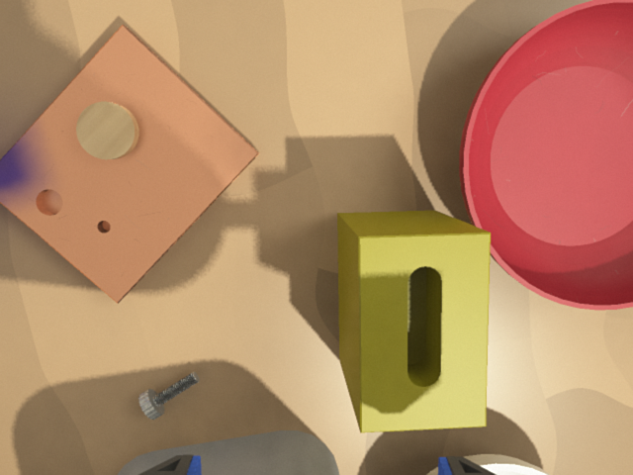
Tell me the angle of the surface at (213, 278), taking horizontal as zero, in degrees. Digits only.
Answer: 0
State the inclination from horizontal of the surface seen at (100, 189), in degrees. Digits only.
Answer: 0
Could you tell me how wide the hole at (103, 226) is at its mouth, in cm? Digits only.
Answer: 0.5
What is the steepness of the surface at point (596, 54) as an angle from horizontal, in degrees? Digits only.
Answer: 36
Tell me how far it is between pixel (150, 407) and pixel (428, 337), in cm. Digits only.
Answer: 11.7
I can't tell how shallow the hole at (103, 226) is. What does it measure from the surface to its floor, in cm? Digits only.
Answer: 0.7
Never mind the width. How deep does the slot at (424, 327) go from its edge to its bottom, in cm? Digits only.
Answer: 2.0
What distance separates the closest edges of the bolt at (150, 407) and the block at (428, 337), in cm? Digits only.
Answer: 5.9
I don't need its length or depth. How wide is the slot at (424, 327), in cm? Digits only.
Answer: 1.1
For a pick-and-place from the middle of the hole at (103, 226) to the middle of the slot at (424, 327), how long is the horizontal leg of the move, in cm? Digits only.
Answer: 11.6
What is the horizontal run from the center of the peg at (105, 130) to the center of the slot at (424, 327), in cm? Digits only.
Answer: 12.5
